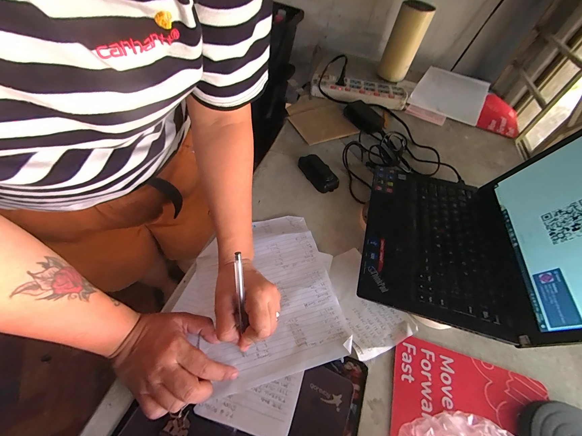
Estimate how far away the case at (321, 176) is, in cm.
54.2
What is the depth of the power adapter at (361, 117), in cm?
67.4
